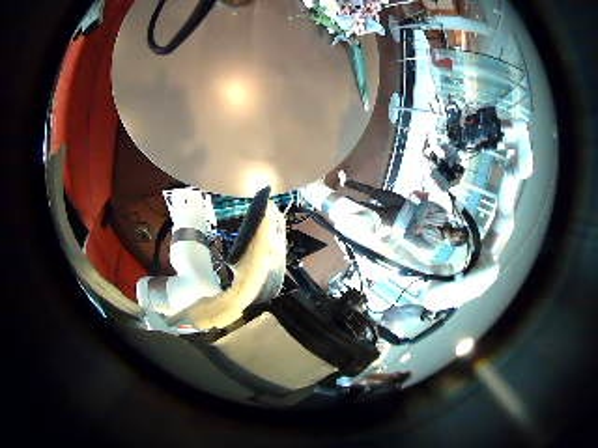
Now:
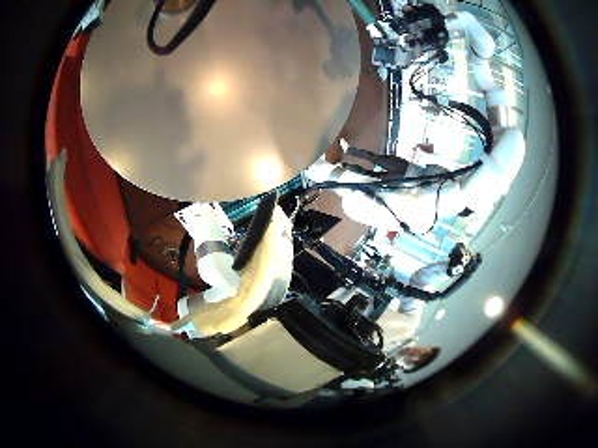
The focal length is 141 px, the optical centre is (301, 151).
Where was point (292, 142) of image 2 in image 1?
[297, 157]
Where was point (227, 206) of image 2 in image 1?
[216, 201]
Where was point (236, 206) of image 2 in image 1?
[223, 205]
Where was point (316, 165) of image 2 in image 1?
[314, 185]
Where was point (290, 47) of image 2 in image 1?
[317, 70]
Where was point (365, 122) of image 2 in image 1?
[366, 159]
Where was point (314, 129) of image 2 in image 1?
[321, 150]
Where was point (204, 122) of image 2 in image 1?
[224, 112]
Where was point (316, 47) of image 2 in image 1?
[339, 76]
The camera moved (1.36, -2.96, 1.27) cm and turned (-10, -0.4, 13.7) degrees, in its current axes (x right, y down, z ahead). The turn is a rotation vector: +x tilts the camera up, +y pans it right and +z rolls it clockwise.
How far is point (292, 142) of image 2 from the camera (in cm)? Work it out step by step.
In image 1: (297, 157)
Lens distortion: small
Corrected for the turn = (297, 157) rotated by (10, 0.4, -13.7) degrees = (297, 133)
Disparity in y = 133 - 142 = -9 px, too small to triangulate
Estimated depth ≈ 40.6 cm
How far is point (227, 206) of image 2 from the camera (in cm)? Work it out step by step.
In image 1: (216, 201)
Lens distortion: too large to triangulate
Estimated depth ≈ 40.8 cm
